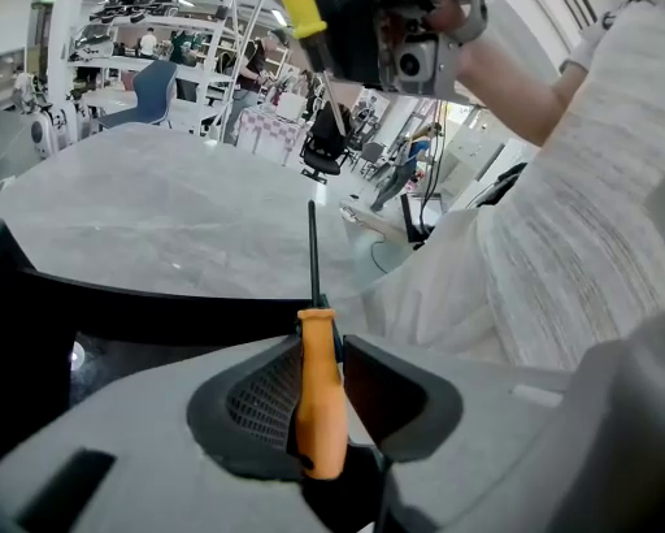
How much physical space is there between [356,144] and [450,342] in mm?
3720

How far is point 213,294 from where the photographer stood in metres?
0.207

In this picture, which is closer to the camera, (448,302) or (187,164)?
(448,302)

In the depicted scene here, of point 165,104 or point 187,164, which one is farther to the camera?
point 165,104

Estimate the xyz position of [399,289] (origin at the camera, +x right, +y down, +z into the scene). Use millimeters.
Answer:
(98, 35, 284)

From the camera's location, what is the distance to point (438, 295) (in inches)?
9.20

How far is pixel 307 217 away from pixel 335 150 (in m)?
2.233

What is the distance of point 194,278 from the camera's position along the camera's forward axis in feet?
0.670

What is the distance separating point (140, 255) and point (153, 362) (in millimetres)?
129

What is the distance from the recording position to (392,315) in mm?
277

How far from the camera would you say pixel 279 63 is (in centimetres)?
353.5

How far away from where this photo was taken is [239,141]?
1.746 m

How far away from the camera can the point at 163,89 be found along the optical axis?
0.723m

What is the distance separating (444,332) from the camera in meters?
0.211

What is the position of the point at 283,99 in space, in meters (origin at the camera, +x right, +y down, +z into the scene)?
(-0.518, -1.801, 1.636)

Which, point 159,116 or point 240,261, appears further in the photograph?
point 159,116

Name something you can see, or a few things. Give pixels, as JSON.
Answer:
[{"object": "orange handle", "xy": [318, 386]}]

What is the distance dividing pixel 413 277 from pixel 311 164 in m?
2.116
